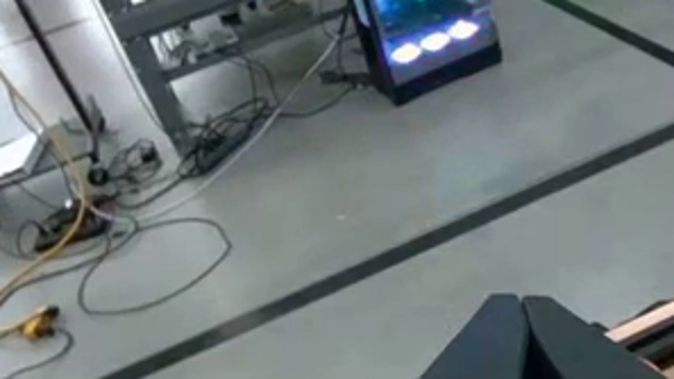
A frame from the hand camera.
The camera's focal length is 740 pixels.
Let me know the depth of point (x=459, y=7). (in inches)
104.3 in
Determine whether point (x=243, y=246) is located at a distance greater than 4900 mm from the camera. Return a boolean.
false
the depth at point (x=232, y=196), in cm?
254.3 cm
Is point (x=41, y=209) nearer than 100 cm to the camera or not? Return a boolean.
false
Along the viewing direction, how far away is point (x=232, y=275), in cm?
216.5 cm
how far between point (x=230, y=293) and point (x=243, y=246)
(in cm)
21.3 cm
